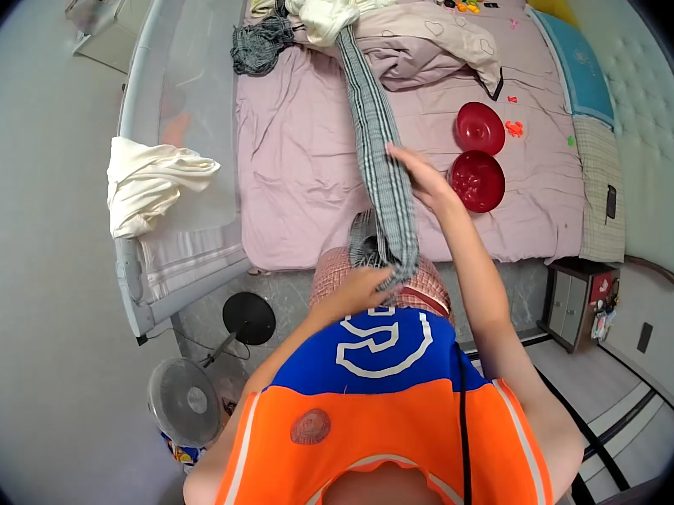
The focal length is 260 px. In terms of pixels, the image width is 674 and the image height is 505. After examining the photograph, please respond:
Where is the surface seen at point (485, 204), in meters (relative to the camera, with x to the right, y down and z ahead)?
(0.536, -0.172, 0.812)

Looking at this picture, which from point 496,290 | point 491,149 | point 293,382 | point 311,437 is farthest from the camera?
point 491,149

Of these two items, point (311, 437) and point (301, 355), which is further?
point (301, 355)

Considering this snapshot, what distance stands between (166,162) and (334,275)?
0.465 m

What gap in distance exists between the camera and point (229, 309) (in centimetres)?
155.4

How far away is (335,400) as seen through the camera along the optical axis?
0.743ft

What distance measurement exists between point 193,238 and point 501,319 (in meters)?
0.709

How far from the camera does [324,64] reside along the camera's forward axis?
82.4cm

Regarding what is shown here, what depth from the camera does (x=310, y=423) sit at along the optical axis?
0.662 feet

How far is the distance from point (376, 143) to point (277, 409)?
0.431m

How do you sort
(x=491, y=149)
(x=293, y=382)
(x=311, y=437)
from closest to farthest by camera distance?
(x=311, y=437) → (x=293, y=382) → (x=491, y=149)

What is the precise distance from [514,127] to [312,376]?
3.707 feet

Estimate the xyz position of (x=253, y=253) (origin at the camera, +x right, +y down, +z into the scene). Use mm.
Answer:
(-308, 4, 929)

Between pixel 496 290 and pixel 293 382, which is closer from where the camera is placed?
pixel 293 382

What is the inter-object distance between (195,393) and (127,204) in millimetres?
698

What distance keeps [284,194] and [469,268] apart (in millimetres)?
690

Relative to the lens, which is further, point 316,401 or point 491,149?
point 491,149

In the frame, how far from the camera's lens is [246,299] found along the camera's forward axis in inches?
59.01

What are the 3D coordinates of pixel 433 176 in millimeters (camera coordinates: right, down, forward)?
(150, -117, 370)

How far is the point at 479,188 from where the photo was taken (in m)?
0.804

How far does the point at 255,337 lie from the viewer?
1485mm

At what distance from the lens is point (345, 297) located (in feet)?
1.256

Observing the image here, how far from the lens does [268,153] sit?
87.9 centimetres
